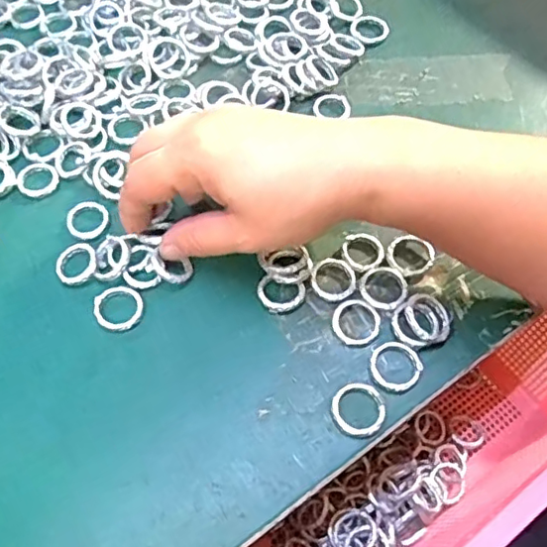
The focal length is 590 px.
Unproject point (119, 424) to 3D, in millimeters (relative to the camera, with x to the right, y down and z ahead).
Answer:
(-71, 69, 269)

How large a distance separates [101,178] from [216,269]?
0.084 metres

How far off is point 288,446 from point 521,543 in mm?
122

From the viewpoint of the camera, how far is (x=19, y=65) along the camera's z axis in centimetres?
35.9

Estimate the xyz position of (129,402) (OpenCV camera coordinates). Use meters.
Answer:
(-0.067, 0.060, 0.274)

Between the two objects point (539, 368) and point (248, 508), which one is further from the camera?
point (539, 368)

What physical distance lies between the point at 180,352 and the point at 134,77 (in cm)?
18.4

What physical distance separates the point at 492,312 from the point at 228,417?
14.7 centimetres

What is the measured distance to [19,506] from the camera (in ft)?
0.824

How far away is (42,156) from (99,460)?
0.589 ft

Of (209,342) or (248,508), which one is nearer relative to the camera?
(248,508)

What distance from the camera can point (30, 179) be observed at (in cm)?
33.2

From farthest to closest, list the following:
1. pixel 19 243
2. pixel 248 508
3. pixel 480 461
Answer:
pixel 480 461 → pixel 19 243 → pixel 248 508

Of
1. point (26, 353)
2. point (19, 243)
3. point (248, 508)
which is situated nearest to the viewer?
point (248, 508)

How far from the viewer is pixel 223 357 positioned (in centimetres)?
28.5

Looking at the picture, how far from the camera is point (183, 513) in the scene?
0.252 metres

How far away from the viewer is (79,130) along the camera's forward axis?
1.126 ft

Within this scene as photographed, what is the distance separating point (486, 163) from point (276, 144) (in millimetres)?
87

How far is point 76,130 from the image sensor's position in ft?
1.125

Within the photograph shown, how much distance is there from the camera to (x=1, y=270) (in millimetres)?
306

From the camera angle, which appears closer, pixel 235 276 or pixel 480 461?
pixel 235 276

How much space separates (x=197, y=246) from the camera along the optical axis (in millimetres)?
282

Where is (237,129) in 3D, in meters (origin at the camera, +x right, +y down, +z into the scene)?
(-0.016, -0.063, 0.255)
